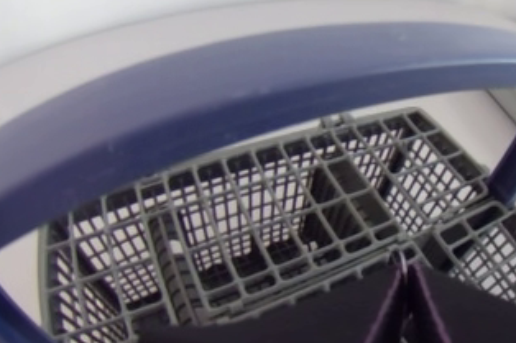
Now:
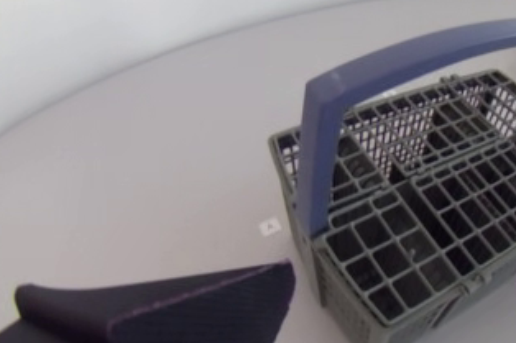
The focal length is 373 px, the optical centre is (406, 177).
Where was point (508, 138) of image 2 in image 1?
[413, 239]
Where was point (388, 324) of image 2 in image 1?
out of view
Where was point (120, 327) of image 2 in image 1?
on the gripper
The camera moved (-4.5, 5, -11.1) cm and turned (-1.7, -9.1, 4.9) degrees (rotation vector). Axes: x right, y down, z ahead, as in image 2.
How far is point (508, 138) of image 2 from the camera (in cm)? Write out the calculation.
Same point in image 1: (413, 239)
Lens distortion: small
Without the rotation = (413, 239) rotated by (1.7, 9.1, -4.9) degrees = (478, 225)
Disparity in y = 225 - 138 = 87 px
Pixels from centre = 225 - 177 = 48 px
Depth = (focal length * move down - pixels from centre * move ahead) / disparity = (373 * 5 - 48 * (-11.1)) / 87 = (1865 - (-532.8)) / 87 = 2397.8 / 87 = 27.6 cm
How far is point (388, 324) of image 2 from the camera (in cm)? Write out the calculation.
Same point in image 1: out of view, so can't triangulate
Estimated depth ≈ 16.8 cm
